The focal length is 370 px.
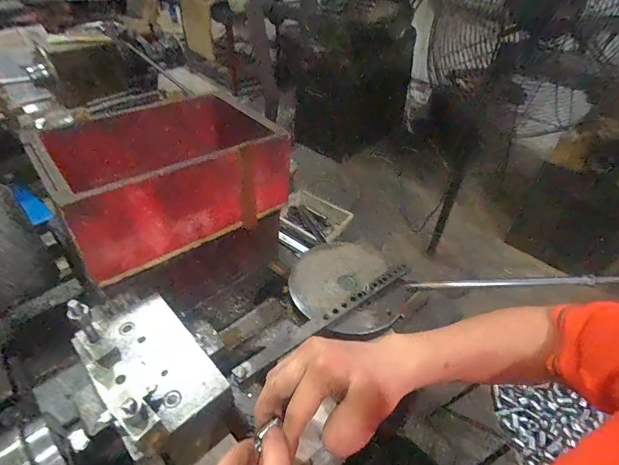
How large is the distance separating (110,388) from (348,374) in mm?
301

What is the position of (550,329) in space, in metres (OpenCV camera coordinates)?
(0.229, 0.092, 0.352)

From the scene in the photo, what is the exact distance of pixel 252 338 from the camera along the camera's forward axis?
57.5 cm

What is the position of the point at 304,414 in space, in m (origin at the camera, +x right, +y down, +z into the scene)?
(-0.003, 0.135, 0.274)

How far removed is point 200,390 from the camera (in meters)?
0.42

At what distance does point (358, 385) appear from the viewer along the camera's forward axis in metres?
0.28

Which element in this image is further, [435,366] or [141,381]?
[141,381]

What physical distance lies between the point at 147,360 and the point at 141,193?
238 mm

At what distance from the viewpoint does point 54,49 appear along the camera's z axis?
1.02 metres

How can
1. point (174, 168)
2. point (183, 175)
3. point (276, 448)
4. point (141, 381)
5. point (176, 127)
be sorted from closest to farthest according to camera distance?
1. point (276, 448)
2. point (141, 381)
3. point (174, 168)
4. point (183, 175)
5. point (176, 127)

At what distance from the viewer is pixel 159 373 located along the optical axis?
0.43 meters

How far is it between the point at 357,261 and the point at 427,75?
322mm

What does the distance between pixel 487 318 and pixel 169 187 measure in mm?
470

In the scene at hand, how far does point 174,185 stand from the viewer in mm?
574

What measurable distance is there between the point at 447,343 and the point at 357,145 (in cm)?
51.4

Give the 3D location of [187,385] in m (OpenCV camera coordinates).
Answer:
(-0.139, 0.175, 0.424)

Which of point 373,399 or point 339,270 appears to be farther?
point 339,270

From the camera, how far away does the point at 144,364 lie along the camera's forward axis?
1.449ft

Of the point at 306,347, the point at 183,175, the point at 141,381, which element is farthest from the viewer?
the point at 183,175

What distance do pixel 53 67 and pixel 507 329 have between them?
49.99 inches

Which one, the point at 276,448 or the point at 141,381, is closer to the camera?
the point at 276,448

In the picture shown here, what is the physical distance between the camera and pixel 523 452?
0.64m

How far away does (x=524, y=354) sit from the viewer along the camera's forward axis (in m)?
0.35
